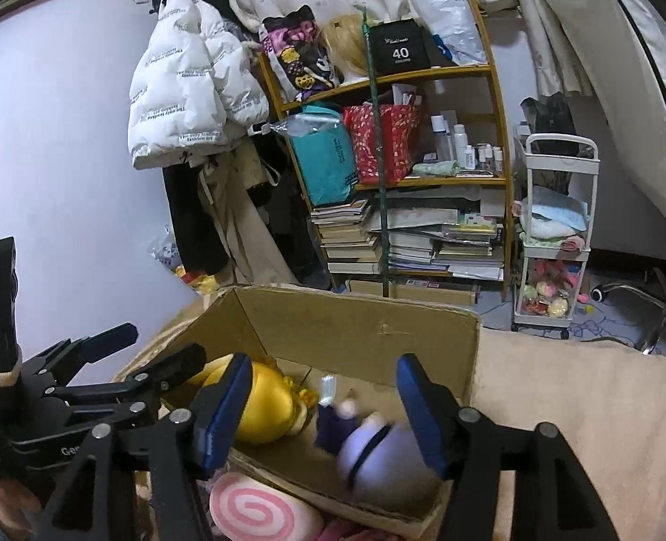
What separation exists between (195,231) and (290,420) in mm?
917

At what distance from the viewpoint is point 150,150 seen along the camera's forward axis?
0.599 meters

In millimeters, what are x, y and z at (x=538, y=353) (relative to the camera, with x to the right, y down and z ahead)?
(228, 88, 249)

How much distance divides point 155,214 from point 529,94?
1524 millimetres

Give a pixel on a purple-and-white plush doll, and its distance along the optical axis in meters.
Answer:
(373, 442), 0.156 meters

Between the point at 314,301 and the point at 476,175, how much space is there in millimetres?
718

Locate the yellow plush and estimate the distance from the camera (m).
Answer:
[265, 409], 0.217 m

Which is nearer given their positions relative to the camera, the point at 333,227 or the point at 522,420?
the point at 522,420

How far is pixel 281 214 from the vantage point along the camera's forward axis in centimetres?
113.1

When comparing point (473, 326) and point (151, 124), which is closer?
point (473, 326)

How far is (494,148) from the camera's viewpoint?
2.386 feet

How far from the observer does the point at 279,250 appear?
112.8 centimetres

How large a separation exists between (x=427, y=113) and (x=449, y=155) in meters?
0.180

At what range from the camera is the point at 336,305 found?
24.2cm

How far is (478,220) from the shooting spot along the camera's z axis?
0.834m

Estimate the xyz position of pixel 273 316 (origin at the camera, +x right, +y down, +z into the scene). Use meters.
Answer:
(-0.062, 0.048, 0.291)

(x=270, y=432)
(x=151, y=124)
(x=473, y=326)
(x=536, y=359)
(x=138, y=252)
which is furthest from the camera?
(x=138, y=252)

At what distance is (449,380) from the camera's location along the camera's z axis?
0.224m

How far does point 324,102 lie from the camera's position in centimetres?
80.6
